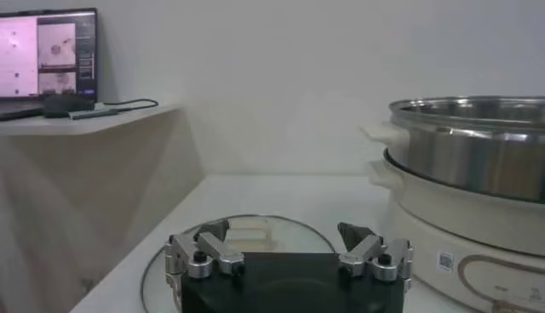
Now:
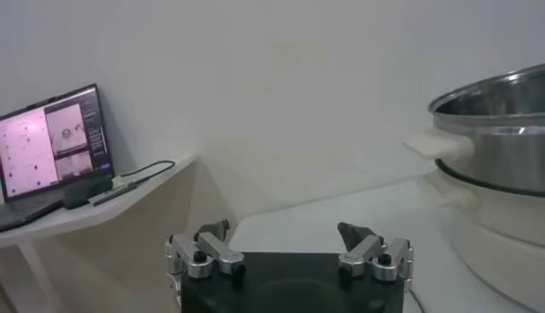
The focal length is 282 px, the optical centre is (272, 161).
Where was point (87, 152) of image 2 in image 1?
[73, 73]
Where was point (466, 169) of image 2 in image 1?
[400, 156]
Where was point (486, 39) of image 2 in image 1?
[464, 66]
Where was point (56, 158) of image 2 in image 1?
[40, 71]
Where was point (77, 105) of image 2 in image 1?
[72, 25]
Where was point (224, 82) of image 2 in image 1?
[223, 41]
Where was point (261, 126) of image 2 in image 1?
[248, 92]
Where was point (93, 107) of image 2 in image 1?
[89, 31]
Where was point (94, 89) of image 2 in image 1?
[94, 14]
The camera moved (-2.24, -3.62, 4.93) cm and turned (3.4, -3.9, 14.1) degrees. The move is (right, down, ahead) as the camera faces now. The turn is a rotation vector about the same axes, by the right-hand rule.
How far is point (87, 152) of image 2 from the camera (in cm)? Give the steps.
In image 1: (73, 73)
Lens distortion: small
With the camera's turn undone = (73, 73) rotated by (-3.4, 3.9, -14.1) degrees = (90, 140)
Shift in y = 140 - 152 = -12 px
Pixels from centre = 140 - 161 = -21 px
Depth = (focal length · move down - pixels from centre · move ahead) / shift = (282 · (-3.62) - (-21) · 4.93) / (-12) = (-1020.84 - (-103.53)) / (-12) = -917.31 / (-12) = 76.4 cm
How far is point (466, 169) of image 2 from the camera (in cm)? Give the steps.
In image 1: (400, 156)
Lens distortion: small
With the camera's turn undone = (400, 156) rotated by (-3.4, 3.9, -14.1) degrees = (420, 138)
Shift in x = 420 - 466 = -46 px
Pixels from centre = 420 - 272 = 148 px
Depth = (focal length · move right - pixels from centre · move ahead) / shift = (282 · (-2.24) - 148 · 4.93) / (-46) = (-631.68 - 729.64) / (-46) = -1361.32 / (-46) = 29.6 cm
